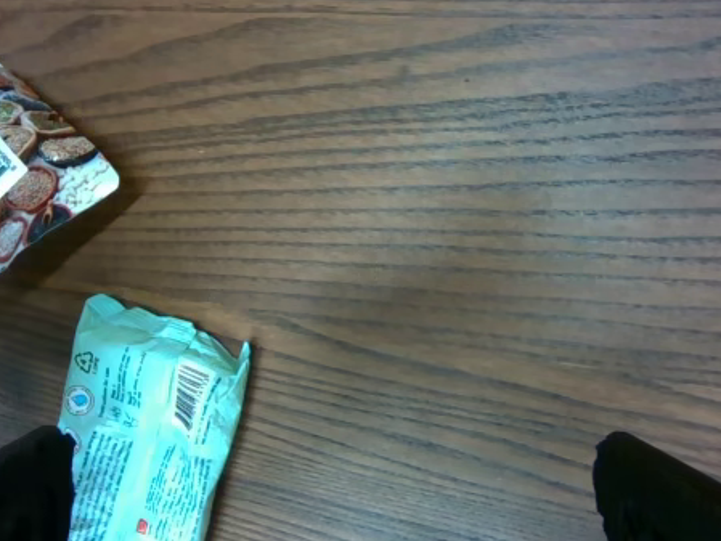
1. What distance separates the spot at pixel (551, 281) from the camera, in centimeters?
19
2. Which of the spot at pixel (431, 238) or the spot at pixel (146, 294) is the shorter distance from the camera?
spot at pixel (431, 238)
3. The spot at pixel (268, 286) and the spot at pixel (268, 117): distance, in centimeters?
7
